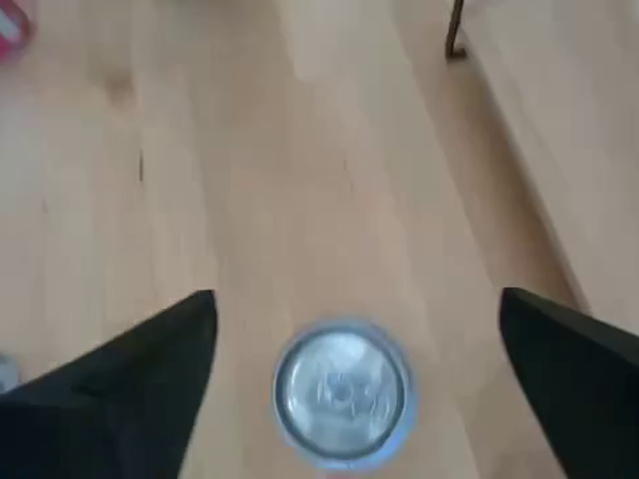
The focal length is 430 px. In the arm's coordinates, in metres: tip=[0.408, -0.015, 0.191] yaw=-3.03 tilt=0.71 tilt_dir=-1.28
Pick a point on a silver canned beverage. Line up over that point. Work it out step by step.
Silver canned beverage: pixel (344, 391)
Spot straight below the gripper: (368, 345)
Offset right in the picture ≈ -0.010 m
Offset up in the picture ≈ -0.018 m
Picture right, in the arm's axes = (cos(yaw), sin(yaw)) = (cos(-3.03), sin(-3.03)) = (-0.994, -0.111)
Picture up, in the arm's axes = (-sin(yaw), cos(yaw)) = (0.111, -0.994)
Move = offset right × picture right + offset up × picture up = -0.010 × (-0.994, -0.111) + (-0.018) × (0.111, -0.994) = (0.008, 0.019) m
New position = tip + move = (0.408, -0.015) + (0.008, 0.019) = (0.416, 0.004) m
Length of the move = √(0.008² + 0.019²) = 0.021 m
Already lined up (within 0.02 m)? 0.021 ≥ 0.02, so no
